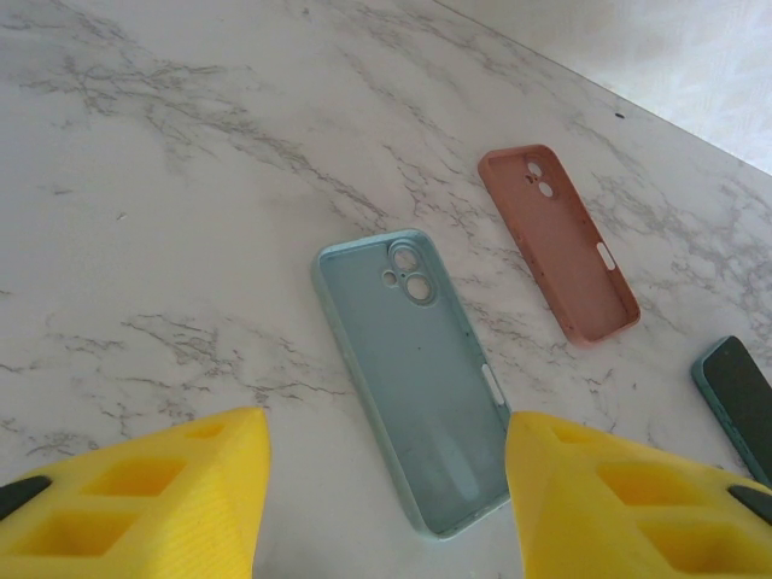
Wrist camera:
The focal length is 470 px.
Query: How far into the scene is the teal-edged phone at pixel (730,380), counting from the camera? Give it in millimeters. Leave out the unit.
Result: 345
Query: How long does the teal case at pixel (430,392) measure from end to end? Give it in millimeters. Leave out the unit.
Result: 153
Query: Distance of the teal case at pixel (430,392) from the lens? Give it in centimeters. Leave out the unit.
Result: 24.1
